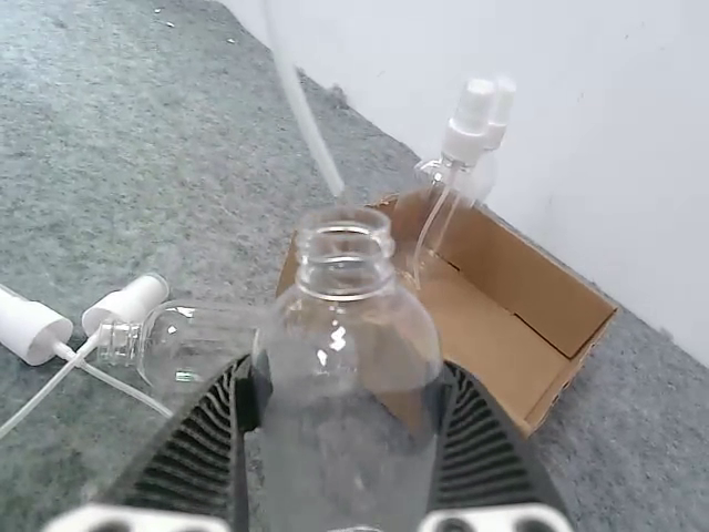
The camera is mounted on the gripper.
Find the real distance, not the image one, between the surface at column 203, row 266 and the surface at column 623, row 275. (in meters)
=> about 0.358 m
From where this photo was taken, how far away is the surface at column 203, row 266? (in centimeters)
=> about 29.7 cm
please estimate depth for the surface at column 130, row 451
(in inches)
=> about 8.0 in
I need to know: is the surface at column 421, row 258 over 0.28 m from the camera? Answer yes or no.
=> yes
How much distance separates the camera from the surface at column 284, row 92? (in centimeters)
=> about 53.5 cm
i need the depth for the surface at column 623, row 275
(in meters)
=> about 0.445 m
